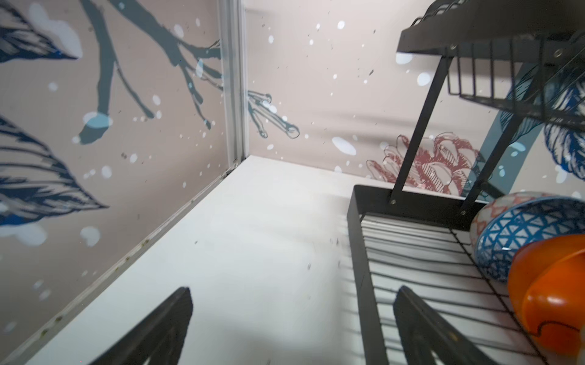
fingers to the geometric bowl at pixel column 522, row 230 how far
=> It's 289 millimeters.
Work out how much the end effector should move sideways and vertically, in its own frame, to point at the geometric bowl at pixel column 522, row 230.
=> It's 258 millimeters to the right and 63 millimeters down in the gripper's frame.
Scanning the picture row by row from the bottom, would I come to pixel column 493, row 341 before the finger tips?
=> Yes.
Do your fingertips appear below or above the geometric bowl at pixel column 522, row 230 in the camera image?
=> In the camera image, the fingertips are below the geometric bowl at pixel column 522, row 230.
